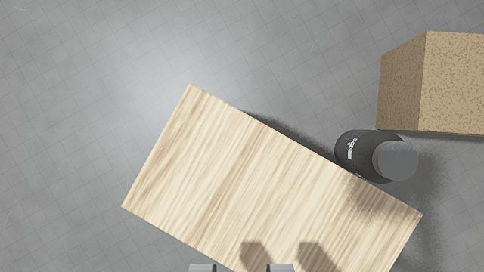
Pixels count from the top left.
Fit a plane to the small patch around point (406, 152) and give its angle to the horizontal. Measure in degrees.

0

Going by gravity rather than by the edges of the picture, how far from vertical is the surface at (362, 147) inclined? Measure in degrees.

24

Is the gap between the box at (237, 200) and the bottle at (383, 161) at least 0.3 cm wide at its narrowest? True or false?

true

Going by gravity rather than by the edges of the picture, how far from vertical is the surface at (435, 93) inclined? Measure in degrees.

90

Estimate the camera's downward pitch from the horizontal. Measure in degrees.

88

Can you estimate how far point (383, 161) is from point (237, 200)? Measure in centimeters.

13.7

